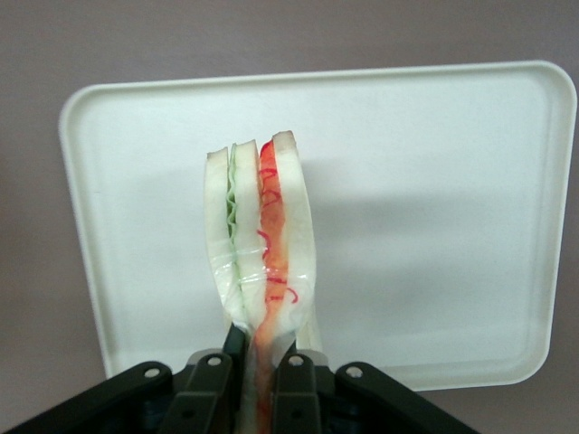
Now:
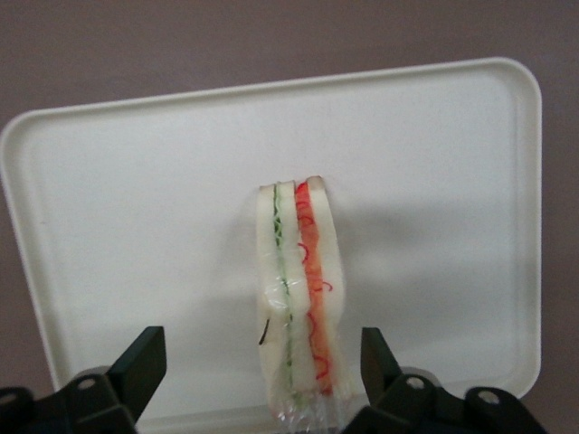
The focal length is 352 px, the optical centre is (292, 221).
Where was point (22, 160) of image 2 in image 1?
[82, 131]
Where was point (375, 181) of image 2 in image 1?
[412, 171]
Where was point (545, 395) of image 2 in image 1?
[549, 378]
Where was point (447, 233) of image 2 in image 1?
[474, 224]
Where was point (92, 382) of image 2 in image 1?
on the gripper
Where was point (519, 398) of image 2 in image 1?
[525, 379]
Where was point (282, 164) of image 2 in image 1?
[327, 150]
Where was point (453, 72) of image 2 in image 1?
[495, 72]
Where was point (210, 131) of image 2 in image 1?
[261, 114]
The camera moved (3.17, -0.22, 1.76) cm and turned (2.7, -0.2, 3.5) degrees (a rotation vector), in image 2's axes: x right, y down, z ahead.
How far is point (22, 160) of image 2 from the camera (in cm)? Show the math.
Match in image 1: (82, 131)
Lens distortion: small
With the camera's turn undone = (82, 131) rotated by (-2.7, 0.2, -3.5) degrees = (81, 161)
Shift in x = 81 - 22 = 59 px
Pixels from centre = 81 - 292 = -211 px
Depth = (focal length × move right - pixels from centre × move ahead) / shift = (352 × 3.17 - (-211) × 1.76) / 59 = (1115.84 - (-371.36)) / 59 = 1487.2 / 59 = 25.2 cm
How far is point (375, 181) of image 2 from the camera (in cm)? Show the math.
Match in image 1: (412, 171)
Lens distortion: small
With the camera's turn undone = (412, 171) rotated by (-2.7, 0.2, -3.5) degrees = (410, 181)
Shift in x = 410 - 375 = 35 px
Pixels from centre = 410 - 292 = 118 px
Depth = (focal length × move right - pixels from centre × move ahead) / shift = (352 × 3.17 - 118 × 1.76) / 35 = (1115.84 - 207.68) / 35 = 908.16 / 35 = 25.9 cm
